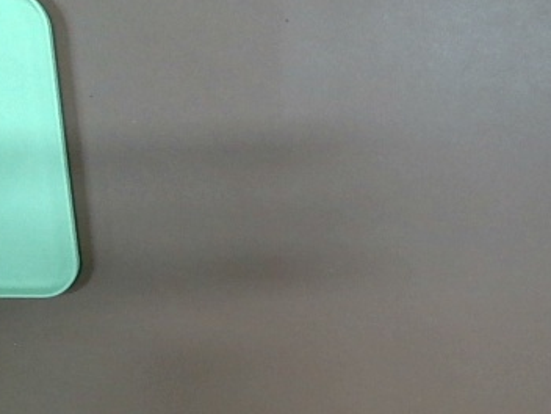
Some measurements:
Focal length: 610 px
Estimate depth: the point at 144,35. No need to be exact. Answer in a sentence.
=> The camera is separated from the point at 144,35 by 21 inches.
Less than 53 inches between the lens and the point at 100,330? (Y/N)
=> Y
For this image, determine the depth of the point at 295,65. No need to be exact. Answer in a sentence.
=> Seen from the camera, the point at 295,65 lies at a depth of 20 inches.
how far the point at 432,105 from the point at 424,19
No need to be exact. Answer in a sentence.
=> The actual distance between the point at 432,105 and the point at 424,19 is close to 3 inches.
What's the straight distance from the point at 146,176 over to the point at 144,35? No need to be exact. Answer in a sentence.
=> Going straight from the point at 146,176 to the point at 144,35 covers 5 inches.
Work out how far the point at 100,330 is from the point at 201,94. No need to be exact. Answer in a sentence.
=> The 3D distance between the point at 100,330 and the point at 201,94 comes to 9 inches.
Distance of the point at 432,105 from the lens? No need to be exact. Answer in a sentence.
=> The distance between the camera and the point at 432,105 comes out to 20 inches.
